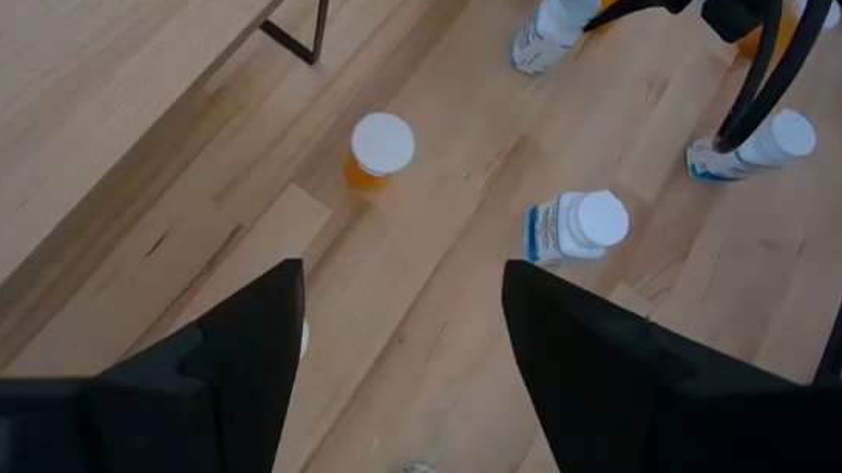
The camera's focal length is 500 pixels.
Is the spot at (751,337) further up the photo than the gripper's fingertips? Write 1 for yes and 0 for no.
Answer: 0
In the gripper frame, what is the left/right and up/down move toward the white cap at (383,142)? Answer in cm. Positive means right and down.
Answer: 0.2, 2.8
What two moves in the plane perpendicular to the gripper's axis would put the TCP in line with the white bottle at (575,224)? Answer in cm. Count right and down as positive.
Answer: 13.7, 8.2
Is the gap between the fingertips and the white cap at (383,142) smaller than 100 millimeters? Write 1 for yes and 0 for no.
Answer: 0
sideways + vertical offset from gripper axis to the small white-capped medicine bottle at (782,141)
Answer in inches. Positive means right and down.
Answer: 12.6, 1.4
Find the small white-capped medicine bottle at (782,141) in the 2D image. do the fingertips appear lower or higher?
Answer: lower
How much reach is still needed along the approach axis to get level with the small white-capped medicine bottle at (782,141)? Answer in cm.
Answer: 28.9
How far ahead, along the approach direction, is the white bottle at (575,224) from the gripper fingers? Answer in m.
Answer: 0.228
